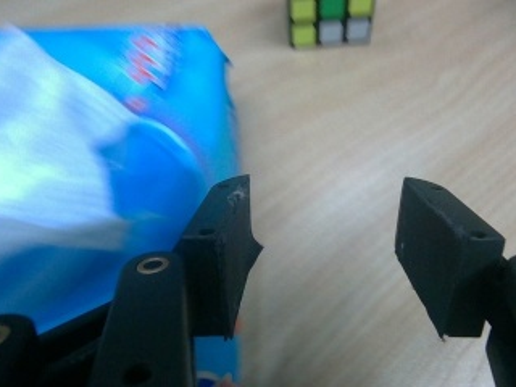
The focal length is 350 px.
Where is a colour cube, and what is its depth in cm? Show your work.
Location: (328, 21)
Edge pixels: (289, 24), (371, 24)
Apparent size = 371 - 289 = 82 px
True size ≈ 5.7 cm
Depth = focal length * true size / apparent size = 350 * 5.7 / 82 = 24.3 cm
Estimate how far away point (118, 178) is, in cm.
12.4
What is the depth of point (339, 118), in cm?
21.9
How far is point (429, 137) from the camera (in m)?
0.207
